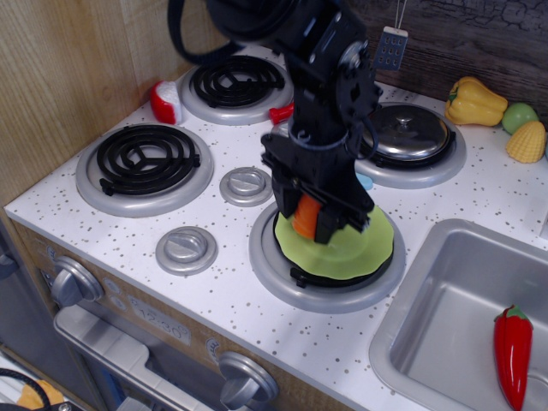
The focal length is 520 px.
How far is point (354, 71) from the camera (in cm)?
28.4
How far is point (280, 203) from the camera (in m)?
0.422
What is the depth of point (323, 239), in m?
0.407
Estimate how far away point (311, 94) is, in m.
0.308
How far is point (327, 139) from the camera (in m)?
0.330
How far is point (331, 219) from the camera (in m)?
0.376
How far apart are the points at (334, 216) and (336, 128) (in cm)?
7.1
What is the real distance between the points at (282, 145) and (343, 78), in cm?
11.8
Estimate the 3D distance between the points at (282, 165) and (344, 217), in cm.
6.2
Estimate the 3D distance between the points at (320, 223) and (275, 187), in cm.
4.7
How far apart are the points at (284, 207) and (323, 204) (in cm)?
4.7
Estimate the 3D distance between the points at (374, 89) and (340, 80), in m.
0.045
